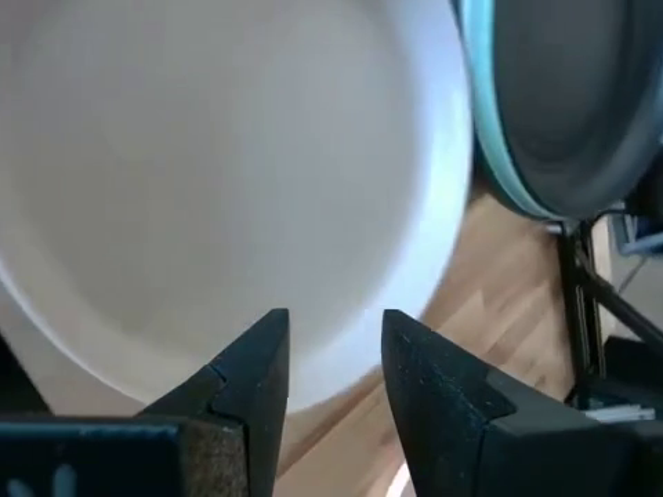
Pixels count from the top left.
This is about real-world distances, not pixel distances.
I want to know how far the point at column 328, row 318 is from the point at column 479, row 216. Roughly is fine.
About 40 centimeters.
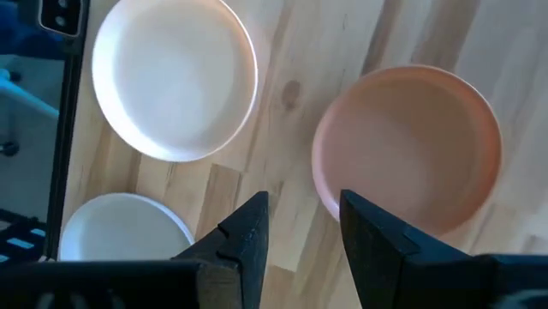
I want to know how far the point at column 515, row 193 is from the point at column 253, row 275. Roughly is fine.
About 34 centimeters.
